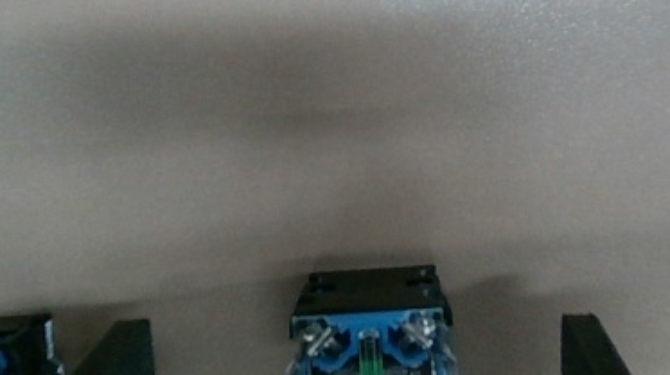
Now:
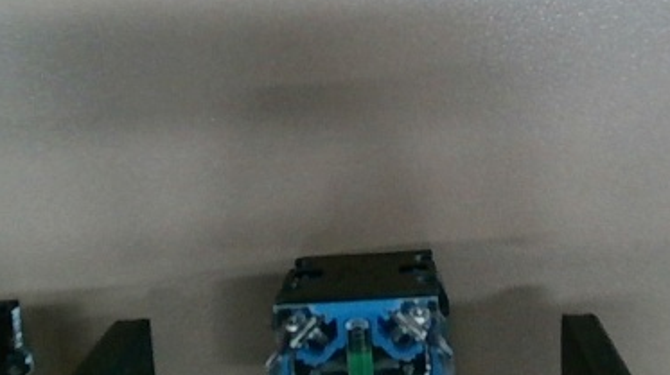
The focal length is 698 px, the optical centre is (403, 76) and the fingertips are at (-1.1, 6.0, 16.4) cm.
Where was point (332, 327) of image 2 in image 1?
[345, 337]
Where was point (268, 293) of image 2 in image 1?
[284, 304]
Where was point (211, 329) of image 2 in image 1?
[230, 338]
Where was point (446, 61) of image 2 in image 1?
[447, 91]
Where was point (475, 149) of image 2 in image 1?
[474, 171]
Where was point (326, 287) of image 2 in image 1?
[339, 300]
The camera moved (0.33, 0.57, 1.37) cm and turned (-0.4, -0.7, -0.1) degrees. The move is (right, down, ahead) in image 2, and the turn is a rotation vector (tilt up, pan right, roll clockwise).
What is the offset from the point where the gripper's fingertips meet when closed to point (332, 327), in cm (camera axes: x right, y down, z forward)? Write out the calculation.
Same point in image 1: (345, 337)
Lens distortion: small
Corrected for the turn = (345, 337) rotated by (0.4, 0.7, 0.1) degrees = (353, 331)
Shift in x = 353 - 332 = 21 px
Pixels from centre = 353 - 403 = -50 px
Depth = (focal length * move right - pixels from centre * move ahead) / shift = (698 * 0.33 - (-50) * 1.37) / 21 = (230.34 - (-68.5)) / 21 = 298.84 / 21 = 14.2 cm
Right of the camera = (x - centre x) * depth / focal length = (332 - 403) * 14.2 / 698 = -1.4 cm
Down from the camera = (y - centre y) * depth / focal length = (327 - 76) * 14.2 / 698 = 5.1 cm
From the fingertips = (right, down, depth) - fingertips = (-1.4, 5.1, 14.2) - (-1.1, 6.0, 16.4) = (-0.3, -0.9, -2.2) cm
Between the fingers? maybe
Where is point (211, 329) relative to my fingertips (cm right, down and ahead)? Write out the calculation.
Same point in image 1: (230, 338)
Lens distortion: small
Corrected for the turn = (230, 338) rotated by (0.4, 0.7, 0.1) degrees = (239, 331)
Shift in x = 239 - 211 = 28 px
Pixels from centre = 239 - 403 = -164 px
Depth = (focal length * move right - pixels from centre * move ahead) / shift = (698 * 0.33 - (-164) * 1.37) / 28 = (230.34 - (-224.68)) / 28 = 455.02 / 28 = 16.3 cm
Right of the camera = (x - centre x) * depth / focal length = (211 - 403) * 16.3 / 698 = -4.5 cm
Down from the camera = (y - centre y) * depth / focal length = (329 - 76) * 16.3 / 698 = 5.9 cm
From the fingertips = (right, down, depth) - fingertips = (-4.5, 5.9, 16.3) - (-1.1, 6.0, 16.4) = (-3.4, -0.1, -0.1) cm
Between the fingers? maybe
